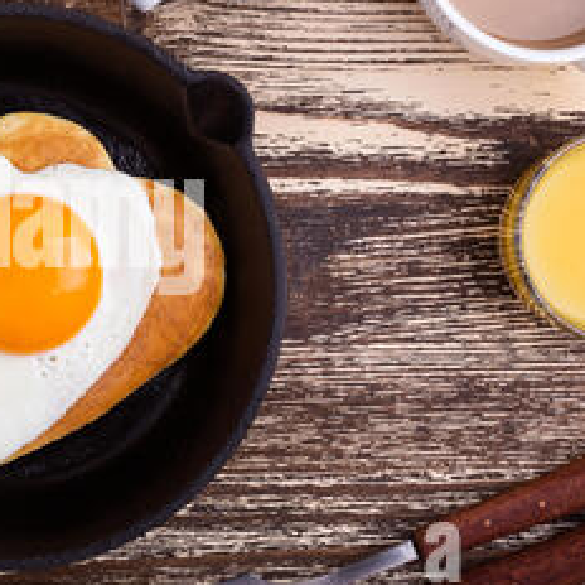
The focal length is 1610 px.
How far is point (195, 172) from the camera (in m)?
0.47
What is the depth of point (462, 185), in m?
0.48
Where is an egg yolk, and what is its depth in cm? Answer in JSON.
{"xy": [23, 273], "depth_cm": 43.4}
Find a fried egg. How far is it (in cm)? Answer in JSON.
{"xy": [23, 311], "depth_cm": 43.8}
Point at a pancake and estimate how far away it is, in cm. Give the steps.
Position in the image: (180, 266)
Opposite edges: (66, 122), (167, 366)
Size in the image = sqrt((167 - 66)^2 + (366 - 122)^2) = 264 px
Real size ≈ 7.6 cm
Distance = focal length * real size / size in the image = 1610 * 7.6 / 264 = 46.3 cm
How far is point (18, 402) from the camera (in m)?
0.45
